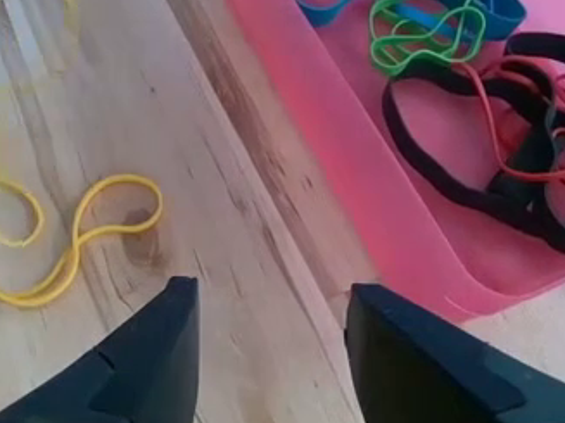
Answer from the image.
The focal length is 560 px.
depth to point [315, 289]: 25.3 centimeters
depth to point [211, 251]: 25.2 centimeters
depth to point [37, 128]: 26.4 centimeters
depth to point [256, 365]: 23.3 centimeters
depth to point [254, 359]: 23.3 centimeters
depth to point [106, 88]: 28.2 centimeters
